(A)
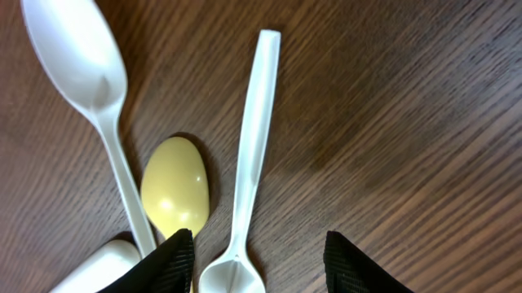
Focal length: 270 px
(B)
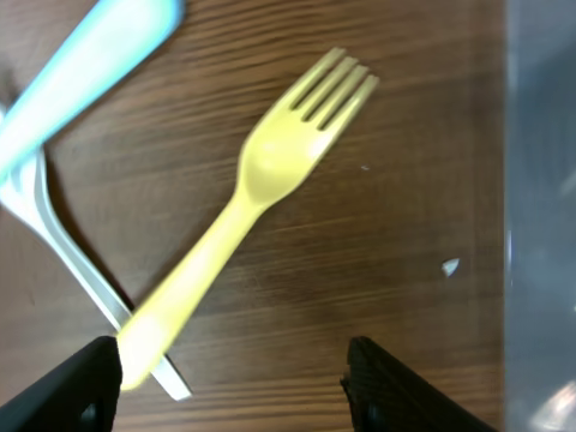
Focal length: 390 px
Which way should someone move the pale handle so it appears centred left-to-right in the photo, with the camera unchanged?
right
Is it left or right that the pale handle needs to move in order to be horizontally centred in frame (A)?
right
